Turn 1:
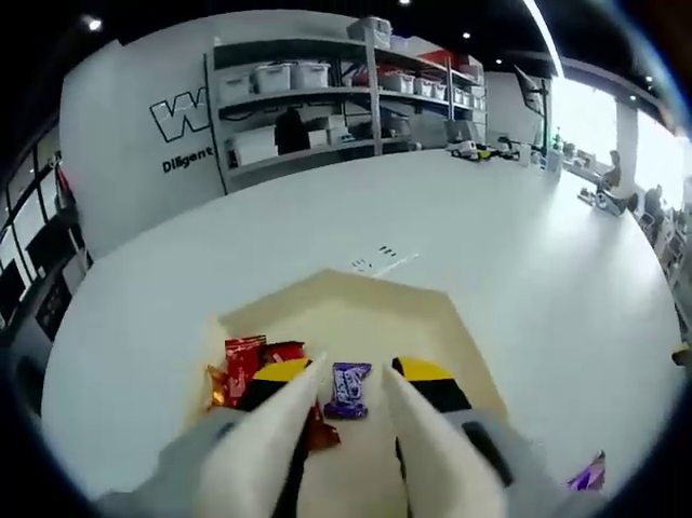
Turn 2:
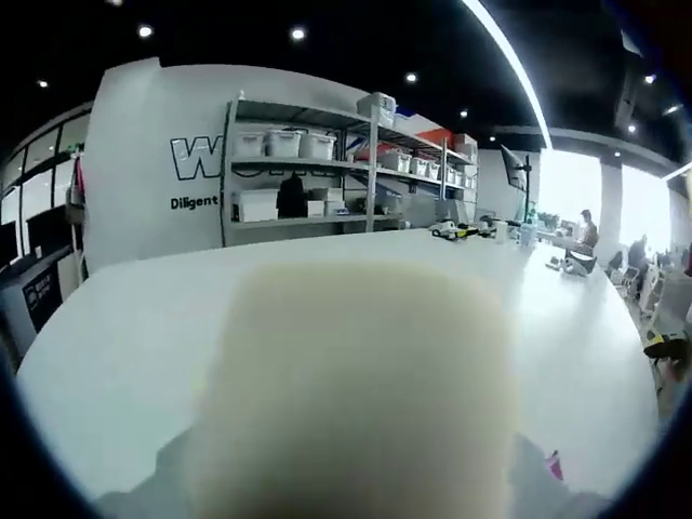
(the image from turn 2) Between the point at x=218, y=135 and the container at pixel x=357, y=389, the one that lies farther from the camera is the point at x=218, y=135.
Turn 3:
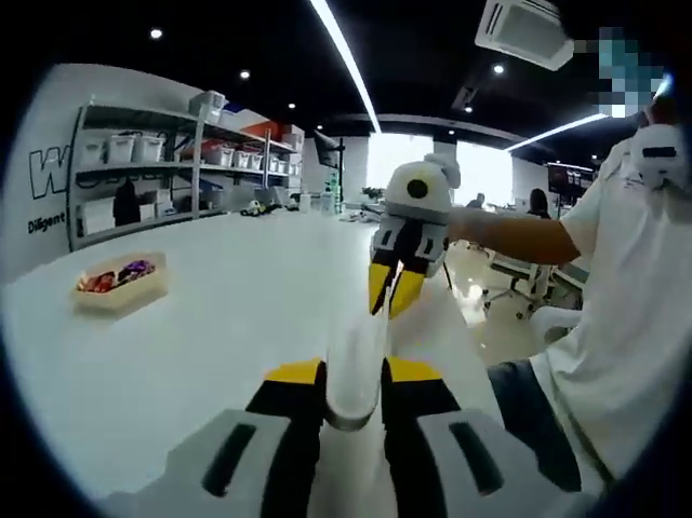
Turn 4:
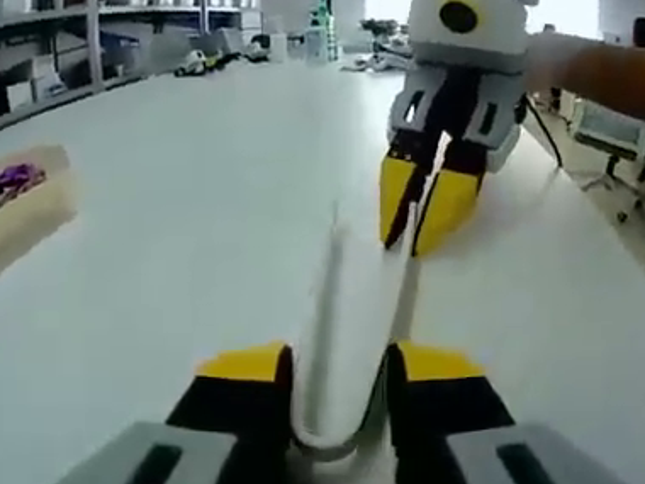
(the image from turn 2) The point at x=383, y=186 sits 3285 mm from the camera.
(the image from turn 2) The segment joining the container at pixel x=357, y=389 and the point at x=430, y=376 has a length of 84 mm.
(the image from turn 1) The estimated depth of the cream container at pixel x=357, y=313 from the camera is 188 mm.
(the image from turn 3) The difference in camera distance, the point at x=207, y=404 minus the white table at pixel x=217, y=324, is -92 mm.
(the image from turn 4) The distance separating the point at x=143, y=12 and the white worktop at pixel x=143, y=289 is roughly 3229 mm.
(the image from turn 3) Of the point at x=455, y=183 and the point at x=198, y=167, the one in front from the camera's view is the point at x=455, y=183.
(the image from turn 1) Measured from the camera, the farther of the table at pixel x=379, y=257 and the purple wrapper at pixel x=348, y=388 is the table.
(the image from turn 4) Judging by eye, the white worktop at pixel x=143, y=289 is 162 mm from the camera.
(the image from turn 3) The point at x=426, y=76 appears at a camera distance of 2651 mm.
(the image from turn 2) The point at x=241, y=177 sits 2066 mm from the camera.
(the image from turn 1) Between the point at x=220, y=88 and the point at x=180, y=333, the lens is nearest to the point at x=180, y=333.
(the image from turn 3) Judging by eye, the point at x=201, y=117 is 1713 mm from the camera.
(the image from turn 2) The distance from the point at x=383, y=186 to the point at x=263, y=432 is 3426 mm.
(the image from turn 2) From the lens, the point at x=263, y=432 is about 138 mm away.
